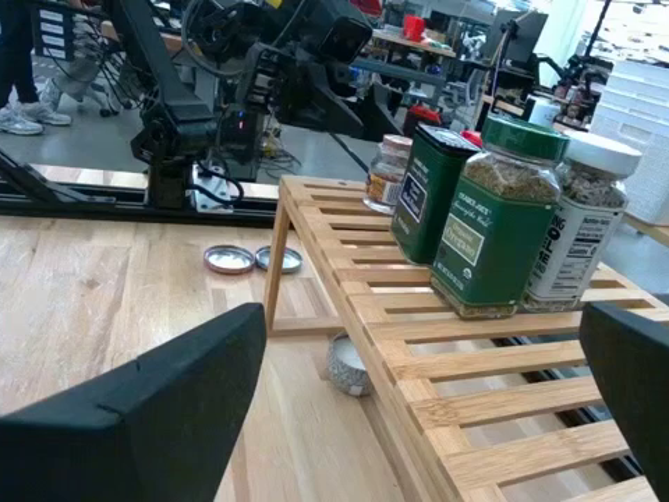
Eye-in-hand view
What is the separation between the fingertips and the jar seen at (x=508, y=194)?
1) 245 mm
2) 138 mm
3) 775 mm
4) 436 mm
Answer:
2
